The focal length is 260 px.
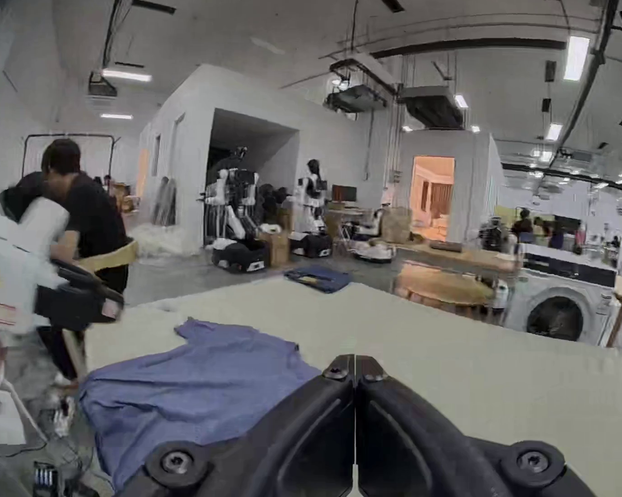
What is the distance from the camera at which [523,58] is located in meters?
3.421

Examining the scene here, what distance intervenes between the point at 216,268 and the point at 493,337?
3.290 metres

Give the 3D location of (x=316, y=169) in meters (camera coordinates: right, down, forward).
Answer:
(0.071, -1.235, 3.936)

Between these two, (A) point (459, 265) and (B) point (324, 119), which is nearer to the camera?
(A) point (459, 265)

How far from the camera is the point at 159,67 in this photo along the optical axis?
5.130m

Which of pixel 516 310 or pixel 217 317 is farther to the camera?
pixel 516 310

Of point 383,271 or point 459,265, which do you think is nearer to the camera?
point 459,265

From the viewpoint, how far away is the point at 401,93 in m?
4.630

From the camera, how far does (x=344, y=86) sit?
16.621 feet

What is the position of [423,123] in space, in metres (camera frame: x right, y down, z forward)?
(2.632, -3.042, 5.303)

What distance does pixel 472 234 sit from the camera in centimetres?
528.2

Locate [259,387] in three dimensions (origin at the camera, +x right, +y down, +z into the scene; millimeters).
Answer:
(-119, 294, 495)

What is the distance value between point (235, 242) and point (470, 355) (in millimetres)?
2780

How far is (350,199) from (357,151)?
4.515ft

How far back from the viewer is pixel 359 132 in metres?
6.143

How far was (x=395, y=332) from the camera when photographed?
0.767 metres

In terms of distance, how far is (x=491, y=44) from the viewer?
2246 mm

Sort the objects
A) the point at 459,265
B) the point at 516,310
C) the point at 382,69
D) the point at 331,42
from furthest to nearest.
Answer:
the point at 331,42
the point at 382,69
the point at 459,265
the point at 516,310

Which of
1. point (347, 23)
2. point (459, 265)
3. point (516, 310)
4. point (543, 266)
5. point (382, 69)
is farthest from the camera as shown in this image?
point (347, 23)

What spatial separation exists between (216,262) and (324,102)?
15.588ft

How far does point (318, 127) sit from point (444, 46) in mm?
3150

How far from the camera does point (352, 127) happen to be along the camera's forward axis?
5.944m

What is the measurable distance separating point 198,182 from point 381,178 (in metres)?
4.204
